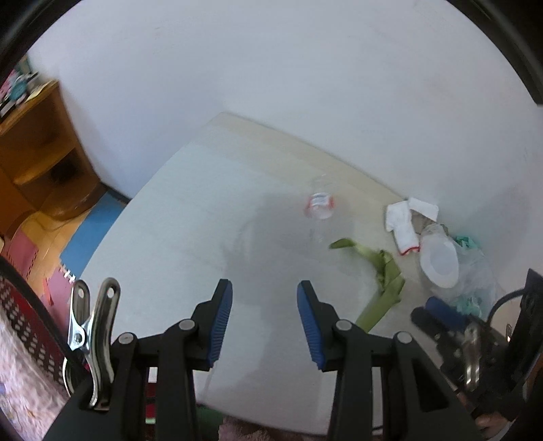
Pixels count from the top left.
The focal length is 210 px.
Q1. From the camera, how far is the green strip at [380, 275], in centimeters?
A1. approx. 23.8 centimetres

Q2. From the camera, how far is the pale counter at [190, 217], in centimeters?
A2. approx. 23.5 centimetres

Q3. From the camera, how far is the point at [186, 273], in centimeters?
A3. approx. 20.5 centimetres

Q4. From the camera, how far is the point at [243, 207], in centimeters?
A4. approx. 25.4 centimetres

